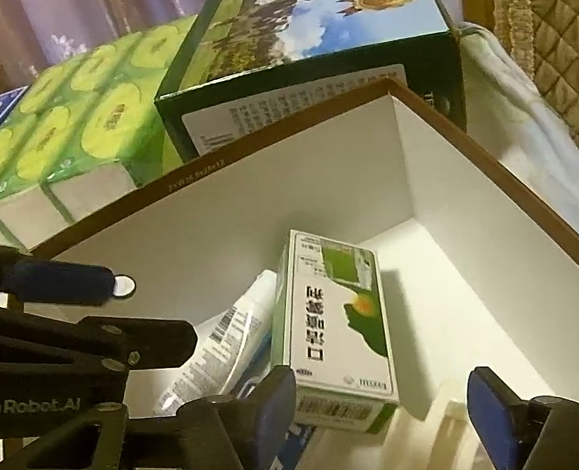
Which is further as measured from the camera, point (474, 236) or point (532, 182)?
point (532, 182)

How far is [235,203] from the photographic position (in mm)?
297

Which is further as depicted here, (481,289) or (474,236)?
(481,289)

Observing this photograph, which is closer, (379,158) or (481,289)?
(481,289)

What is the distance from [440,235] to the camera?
31.2 centimetres

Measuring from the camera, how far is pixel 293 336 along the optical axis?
23.5cm

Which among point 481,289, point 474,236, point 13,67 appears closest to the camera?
point 474,236

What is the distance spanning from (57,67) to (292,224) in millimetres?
429

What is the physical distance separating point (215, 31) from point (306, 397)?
0.290 m

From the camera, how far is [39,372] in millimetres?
109

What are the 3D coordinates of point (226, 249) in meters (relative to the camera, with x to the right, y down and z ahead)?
(-0.040, 0.009, 0.316)

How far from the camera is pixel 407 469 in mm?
212

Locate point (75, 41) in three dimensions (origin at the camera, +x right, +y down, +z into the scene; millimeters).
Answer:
(-697, -605, 1424)

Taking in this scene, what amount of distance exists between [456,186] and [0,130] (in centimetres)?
48.2

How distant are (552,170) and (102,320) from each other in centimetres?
32.0

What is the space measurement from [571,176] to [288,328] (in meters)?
0.237

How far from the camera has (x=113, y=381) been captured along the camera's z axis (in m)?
0.129

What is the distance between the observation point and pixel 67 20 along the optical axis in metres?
1.374

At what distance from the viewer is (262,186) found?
296 mm

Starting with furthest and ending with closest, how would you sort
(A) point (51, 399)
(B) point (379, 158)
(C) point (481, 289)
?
(B) point (379, 158)
(C) point (481, 289)
(A) point (51, 399)

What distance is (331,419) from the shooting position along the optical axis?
22.7 cm

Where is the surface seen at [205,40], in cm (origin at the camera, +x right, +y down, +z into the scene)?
(-6.9, -15.0, 37.1)

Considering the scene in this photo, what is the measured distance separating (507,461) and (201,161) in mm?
224
